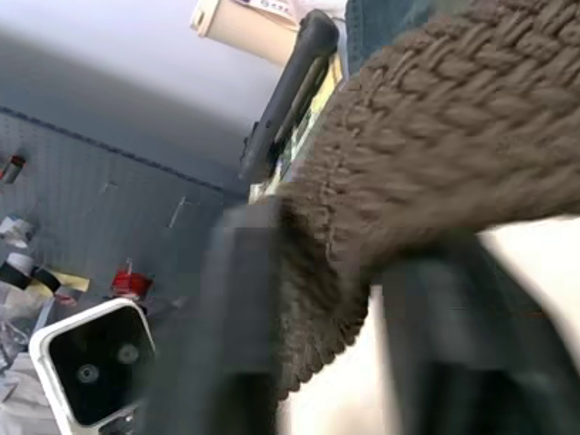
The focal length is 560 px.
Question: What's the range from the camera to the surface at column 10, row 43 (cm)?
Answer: 98.1 centimetres, roughly.

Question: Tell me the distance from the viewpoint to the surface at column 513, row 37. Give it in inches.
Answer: Close to 2.5 inches.

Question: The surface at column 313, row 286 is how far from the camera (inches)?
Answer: Roughly 3.5 inches.

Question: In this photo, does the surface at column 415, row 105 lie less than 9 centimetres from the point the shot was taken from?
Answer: yes

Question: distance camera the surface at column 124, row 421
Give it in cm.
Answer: Close to 22.9 centimetres.

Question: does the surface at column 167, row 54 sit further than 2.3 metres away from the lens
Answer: no

